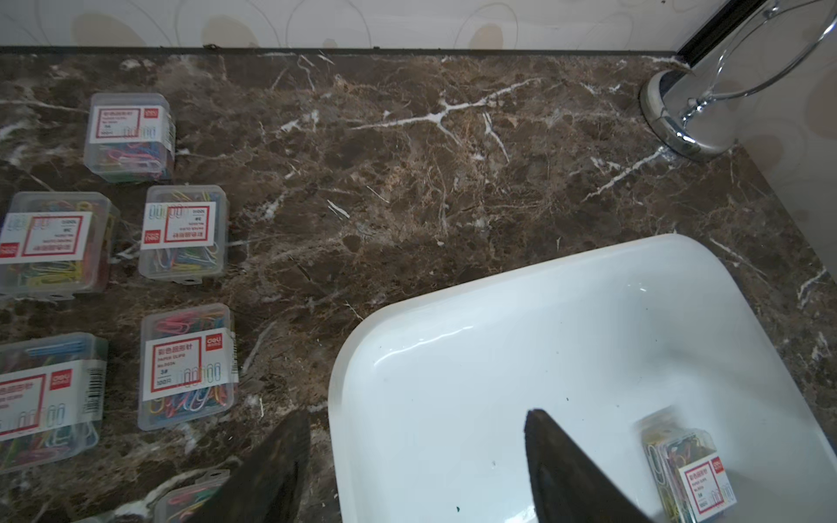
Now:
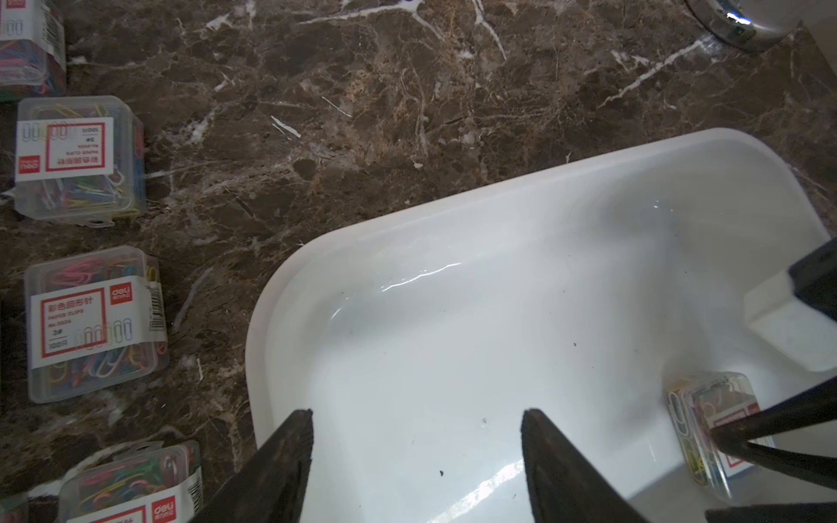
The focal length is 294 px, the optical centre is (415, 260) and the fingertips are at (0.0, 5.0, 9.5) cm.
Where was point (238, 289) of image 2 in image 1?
[296, 340]
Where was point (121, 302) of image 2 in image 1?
[213, 349]
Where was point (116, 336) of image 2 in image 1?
[208, 377]
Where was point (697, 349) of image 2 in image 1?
[668, 408]
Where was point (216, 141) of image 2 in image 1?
[284, 218]
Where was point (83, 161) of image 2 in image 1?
[192, 235]
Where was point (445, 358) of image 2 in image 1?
[463, 407]
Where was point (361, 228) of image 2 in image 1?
[408, 304]
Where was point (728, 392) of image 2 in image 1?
[695, 446]
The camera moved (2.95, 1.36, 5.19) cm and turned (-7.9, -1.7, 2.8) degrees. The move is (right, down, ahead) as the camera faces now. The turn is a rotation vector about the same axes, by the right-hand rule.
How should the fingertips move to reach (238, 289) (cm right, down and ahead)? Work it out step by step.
In image 1: (296, 340)
Lens distortion: small
With the camera's turn undone = (296, 340) rotated by (7.9, 1.7, -2.8) degrees = (312, 302)
Shift in x = 312 - 238 = 74 px
Pixels from centre = 312 - 415 = -103 px
Depth = (focal length * move right - pixels from centre * move ahead) / shift = (294 * 2.95 - (-103) * 5.19) / 74 = (867.3 - (-534.57)) / 74 = 1401.87 / 74 = 18.9 cm
Right of the camera = (x - centre x) * depth / focal length = (238 - 415) * 18.9 / 294 = -11.4 cm
Down from the camera = (y - centre y) * depth / focal length = (289 - 260) * 18.9 / 294 = 1.9 cm
Offset = (right, down, depth) - fingertips = (-11.4, 1.9, 18.9) - (0.0, 5.0, 9.5) = (-11.4, -3.1, 9.4) cm
If I closed now, would that point be between the fingertips? no
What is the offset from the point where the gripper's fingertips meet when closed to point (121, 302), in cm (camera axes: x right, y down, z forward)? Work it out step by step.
In image 1: (213, 349)
Lens distortion: small
With the camera's turn undone = (213, 349) rotated by (7.9, 1.7, -2.8) degrees = (235, 314)
Shift in x = 235 - 121 = 114 px
Pixels from centre = 235 - 415 = -180 px
Depth = (focal length * move right - pixels from centre * move ahead) / shift = (294 * 2.95 - (-180) * 5.19) / 114 = (867.3 - (-934.2)) / 114 = 1801.5 / 114 = 15.8 cm
Right of the camera ~ -15.9 cm
Down from the camera ~ 2.1 cm
Offset = (right, down, depth) - fingertips = (-15.9, 2.1, 15.8) - (0.0, 5.0, 9.5) = (-15.9, -2.9, 6.3) cm
If I closed now, would that point be between the fingertips? no
